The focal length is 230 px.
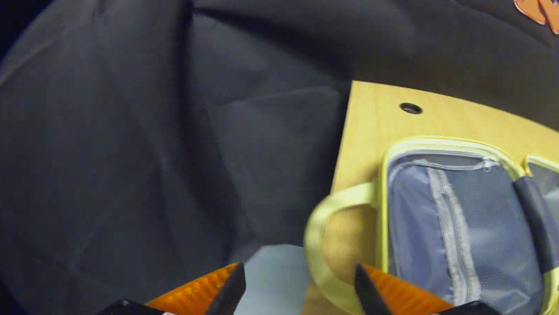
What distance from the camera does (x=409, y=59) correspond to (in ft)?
1.48

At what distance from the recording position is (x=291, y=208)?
2.656ft

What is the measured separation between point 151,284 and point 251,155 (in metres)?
0.56

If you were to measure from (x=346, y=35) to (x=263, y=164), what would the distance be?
0.49m

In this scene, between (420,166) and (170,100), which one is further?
(170,100)

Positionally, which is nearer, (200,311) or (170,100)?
(200,311)

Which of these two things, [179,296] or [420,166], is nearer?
[179,296]

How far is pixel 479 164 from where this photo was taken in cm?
22.1

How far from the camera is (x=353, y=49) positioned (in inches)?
19.08

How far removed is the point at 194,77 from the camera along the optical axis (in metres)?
0.52

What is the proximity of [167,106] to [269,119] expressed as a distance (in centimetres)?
28.6

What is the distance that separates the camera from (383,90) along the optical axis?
52.3 centimetres

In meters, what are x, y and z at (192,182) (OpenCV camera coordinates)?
(-0.251, 0.076, 0.602)

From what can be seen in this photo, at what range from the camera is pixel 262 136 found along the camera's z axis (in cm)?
65.1

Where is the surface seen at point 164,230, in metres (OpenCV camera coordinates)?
(-0.329, 0.221, 0.536)

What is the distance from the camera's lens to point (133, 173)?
43.3 centimetres

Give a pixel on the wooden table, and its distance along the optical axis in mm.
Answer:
[373,122], 400 mm

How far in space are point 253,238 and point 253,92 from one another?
26.54 inches
